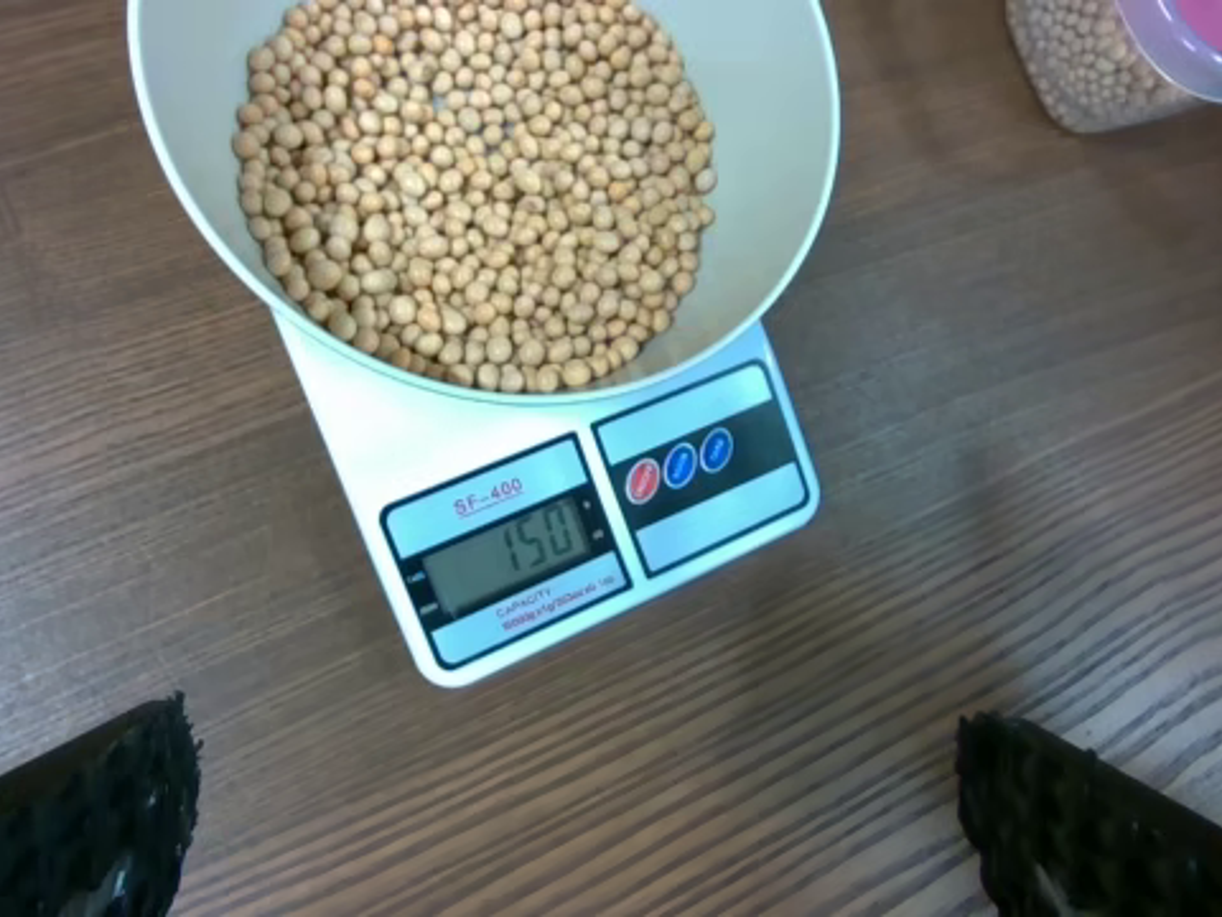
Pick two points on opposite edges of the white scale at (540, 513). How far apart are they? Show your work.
Physical size ≈ 15.0 cm
Edges: (354, 509), (768, 344)
Size in pixels = sqrt((768 - 354)^2 + (509 - 344)^2) = 446 px
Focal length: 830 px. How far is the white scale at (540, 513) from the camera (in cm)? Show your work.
Depth = focal length * physical size / size in pixels = 830 * 15.0 / 446 = 27.9 cm
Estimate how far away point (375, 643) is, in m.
0.27
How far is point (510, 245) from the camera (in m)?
0.24
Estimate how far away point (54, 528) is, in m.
0.25
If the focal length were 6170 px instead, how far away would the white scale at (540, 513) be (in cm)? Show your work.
Depth = focal length * physical size / size in pixels = 6170 * 15.0 / 446 = 207.5 cm
